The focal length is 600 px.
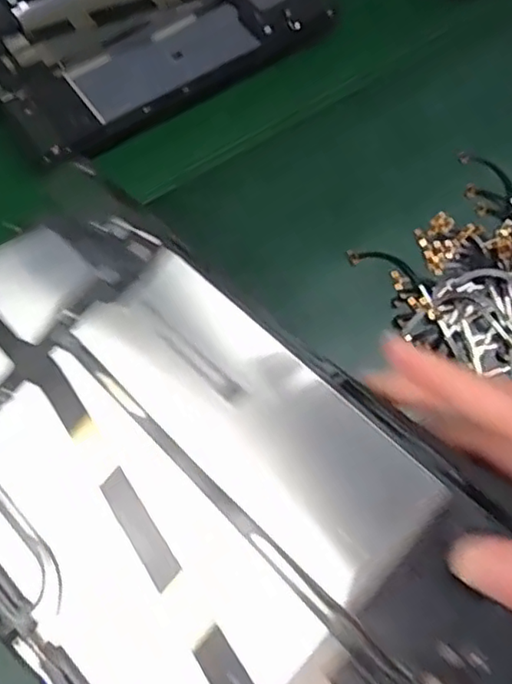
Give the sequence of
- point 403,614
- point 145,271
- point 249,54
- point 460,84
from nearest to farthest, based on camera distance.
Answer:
point 403,614 < point 145,271 < point 249,54 < point 460,84

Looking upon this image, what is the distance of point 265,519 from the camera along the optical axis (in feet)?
0.76

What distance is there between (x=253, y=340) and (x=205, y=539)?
0.238ft

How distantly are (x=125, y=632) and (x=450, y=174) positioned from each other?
31.3 cm

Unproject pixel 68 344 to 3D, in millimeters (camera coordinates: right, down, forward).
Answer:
(-78, 0, 243)

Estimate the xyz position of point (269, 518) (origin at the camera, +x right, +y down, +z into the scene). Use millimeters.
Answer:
(2, 60, 231)

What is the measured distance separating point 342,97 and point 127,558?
30.0 cm

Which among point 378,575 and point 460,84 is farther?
point 460,84

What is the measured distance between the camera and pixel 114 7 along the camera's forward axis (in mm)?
385

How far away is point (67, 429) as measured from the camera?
0.24 meters

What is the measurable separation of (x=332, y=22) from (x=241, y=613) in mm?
368

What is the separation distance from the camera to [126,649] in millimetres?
229

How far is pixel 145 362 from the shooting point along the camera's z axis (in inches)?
9.51

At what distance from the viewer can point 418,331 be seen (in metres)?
0.35

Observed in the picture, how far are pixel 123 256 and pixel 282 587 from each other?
0.13 meters

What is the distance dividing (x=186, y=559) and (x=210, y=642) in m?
0.03

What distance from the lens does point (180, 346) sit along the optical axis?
0.24 meters

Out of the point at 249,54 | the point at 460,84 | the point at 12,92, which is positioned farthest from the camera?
the point at 460,84

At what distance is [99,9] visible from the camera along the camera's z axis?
0.38 meters

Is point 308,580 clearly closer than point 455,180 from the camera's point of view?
Yes

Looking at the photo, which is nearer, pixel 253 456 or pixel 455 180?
pixel 253 456

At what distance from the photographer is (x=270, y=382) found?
23.6 centimetres

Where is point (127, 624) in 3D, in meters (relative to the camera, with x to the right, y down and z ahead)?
(-0.048, 0.097, 0.230)
